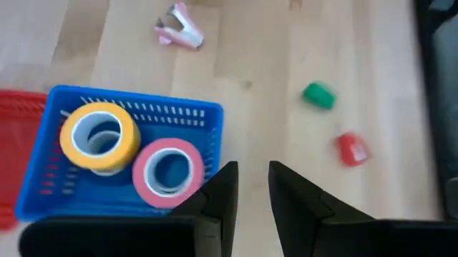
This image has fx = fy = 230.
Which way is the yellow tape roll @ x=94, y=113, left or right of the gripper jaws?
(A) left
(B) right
(A) left
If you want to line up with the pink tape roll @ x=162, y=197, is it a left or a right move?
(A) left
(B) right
(A) left
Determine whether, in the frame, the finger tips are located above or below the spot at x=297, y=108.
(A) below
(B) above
(A) below
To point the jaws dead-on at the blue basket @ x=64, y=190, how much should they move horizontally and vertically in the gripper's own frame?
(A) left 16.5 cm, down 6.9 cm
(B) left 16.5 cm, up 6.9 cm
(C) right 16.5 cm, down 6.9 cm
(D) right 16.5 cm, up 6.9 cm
(A) left 16.5 cm, down 6.9 cm
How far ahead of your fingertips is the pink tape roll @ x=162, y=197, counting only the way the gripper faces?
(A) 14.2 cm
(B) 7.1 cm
(B) 7.1 cm
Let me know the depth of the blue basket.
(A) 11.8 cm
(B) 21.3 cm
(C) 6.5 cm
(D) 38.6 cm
(B) 21.3 cm
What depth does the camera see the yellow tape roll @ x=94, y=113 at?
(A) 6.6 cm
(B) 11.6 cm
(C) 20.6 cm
(C) 20.6 cm
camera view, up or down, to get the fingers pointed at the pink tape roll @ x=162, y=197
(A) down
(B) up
(A) down
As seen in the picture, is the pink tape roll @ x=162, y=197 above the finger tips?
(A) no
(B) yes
(A) no
